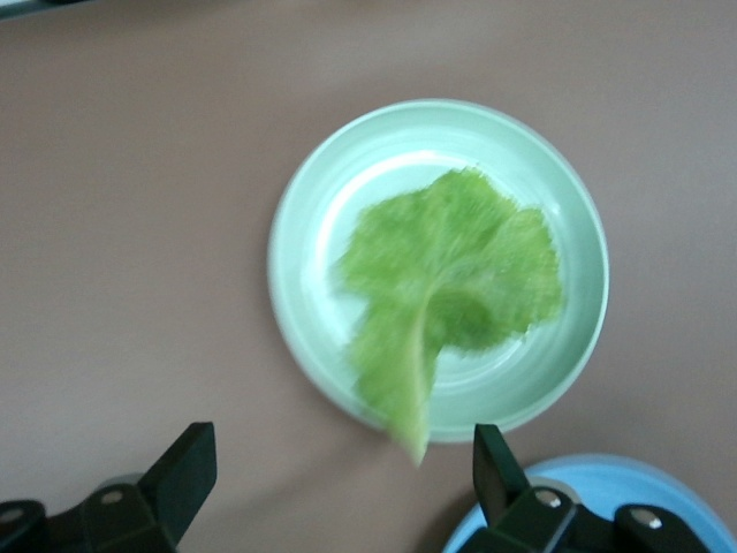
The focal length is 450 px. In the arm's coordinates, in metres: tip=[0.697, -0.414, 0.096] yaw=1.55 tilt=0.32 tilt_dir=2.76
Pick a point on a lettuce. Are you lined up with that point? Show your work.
Lettuce: pixel (445, 287)
Going straight down, the gripper lands at: (336, 423)
Gap right in the image ≈ 0.060 m
Gap up in the image ≈ 0.076 m
Image right, in the arm's axes = (cos(yaw), sin(yaw)) = (cos(1.55), sin(1.55)) = (0.021, 1.000)
Image up, in the arm's axes = (-sin(yaw), cos(yaw)) = (-1.000, 0.021)
Move = gap right × image right + gap up × image up = 0.060 × (0.021, 1.000) + 0.076 × (-1.000, 0.021) = (-0.075, 0.062) m
New position = tip + move = (0.697, -0.414) + (-0.075, 0.062) = (0.622, -0.352) m
Distance to move = √((-0.075)² + 0.062²) = 0.097 m
Lined up (within 0.02 m)? 0.097 ≥ 0.02, so no
